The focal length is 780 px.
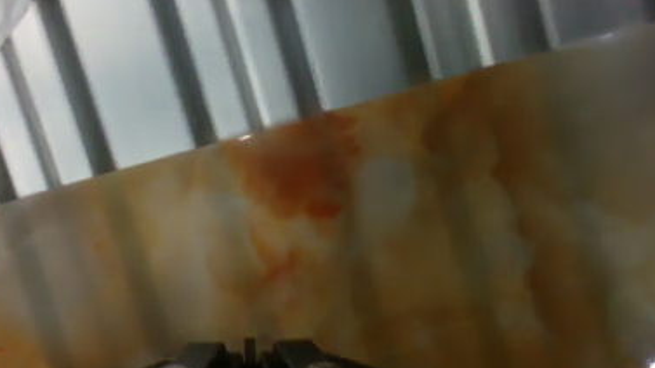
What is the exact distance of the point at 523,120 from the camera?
27.5 cm

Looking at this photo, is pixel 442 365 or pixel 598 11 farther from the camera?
pixel 442 365

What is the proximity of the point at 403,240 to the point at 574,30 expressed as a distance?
0.092 meters

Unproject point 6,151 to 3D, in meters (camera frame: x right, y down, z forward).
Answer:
(-0.119, -0.012, 0.283)

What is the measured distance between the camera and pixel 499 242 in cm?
28.6

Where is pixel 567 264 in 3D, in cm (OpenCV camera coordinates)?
(8.4, 2.8, 28.7)

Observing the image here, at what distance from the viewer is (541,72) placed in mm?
271

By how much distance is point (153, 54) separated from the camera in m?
0.274

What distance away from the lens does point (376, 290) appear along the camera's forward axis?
291mm

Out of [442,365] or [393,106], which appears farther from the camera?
[442,365]

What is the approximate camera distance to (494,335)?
0.295 metres

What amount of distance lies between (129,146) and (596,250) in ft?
0.556

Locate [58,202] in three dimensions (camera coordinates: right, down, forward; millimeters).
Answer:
(-100, 7, 286)

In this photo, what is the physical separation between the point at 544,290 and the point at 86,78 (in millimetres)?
181

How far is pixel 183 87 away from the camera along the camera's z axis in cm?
27.7

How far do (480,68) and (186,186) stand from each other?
0.366 ft

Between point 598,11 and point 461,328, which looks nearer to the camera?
point 598,11

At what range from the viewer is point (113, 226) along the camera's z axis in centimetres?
28.7

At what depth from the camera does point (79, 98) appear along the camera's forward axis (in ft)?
0.911

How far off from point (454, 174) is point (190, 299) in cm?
10.7

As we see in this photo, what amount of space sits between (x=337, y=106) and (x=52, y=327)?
0.452ft
